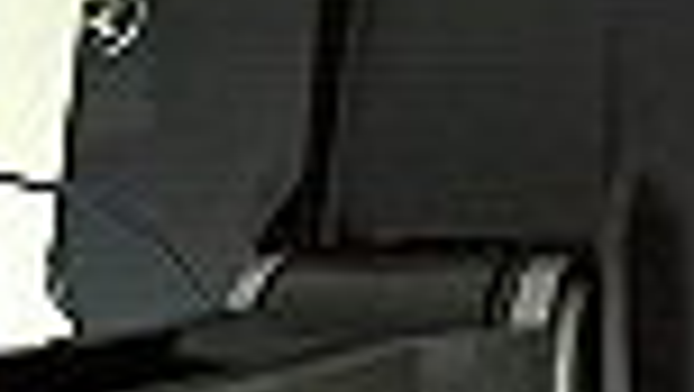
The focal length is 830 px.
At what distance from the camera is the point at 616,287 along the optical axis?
1.243 feet

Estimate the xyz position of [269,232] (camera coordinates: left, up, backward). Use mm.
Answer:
(49, -23, -522)

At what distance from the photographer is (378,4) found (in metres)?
0.563

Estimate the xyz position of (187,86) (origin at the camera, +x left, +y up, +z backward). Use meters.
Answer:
(0.114, 0.079, -0.584)

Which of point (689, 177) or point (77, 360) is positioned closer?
point (77, 360)

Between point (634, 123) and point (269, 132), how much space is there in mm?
232

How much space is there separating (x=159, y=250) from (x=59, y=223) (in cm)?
11.2

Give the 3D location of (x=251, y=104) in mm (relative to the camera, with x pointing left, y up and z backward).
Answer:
(65, 62, -553)

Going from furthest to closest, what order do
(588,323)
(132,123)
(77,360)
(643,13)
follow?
1. (132,123)
2. (643,13)
3. (588,323)
4. (77,360)

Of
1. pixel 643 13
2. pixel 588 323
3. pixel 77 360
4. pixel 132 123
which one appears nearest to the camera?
pixel 77 360

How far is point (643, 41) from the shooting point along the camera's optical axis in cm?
42.0

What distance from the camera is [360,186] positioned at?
0.537m

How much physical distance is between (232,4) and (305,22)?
6.6cm

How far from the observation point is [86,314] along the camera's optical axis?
60.4cm

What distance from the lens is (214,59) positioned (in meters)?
0.575

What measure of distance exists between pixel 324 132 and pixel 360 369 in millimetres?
295

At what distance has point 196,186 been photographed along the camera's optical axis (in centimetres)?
56.6

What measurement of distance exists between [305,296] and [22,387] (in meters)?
0.161

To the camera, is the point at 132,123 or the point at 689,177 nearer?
the point at 689,177

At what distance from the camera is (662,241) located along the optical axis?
1.319 ft

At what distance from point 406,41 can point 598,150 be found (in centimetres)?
15.6

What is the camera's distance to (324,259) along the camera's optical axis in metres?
0.427

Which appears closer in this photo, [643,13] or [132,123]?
[643,13]
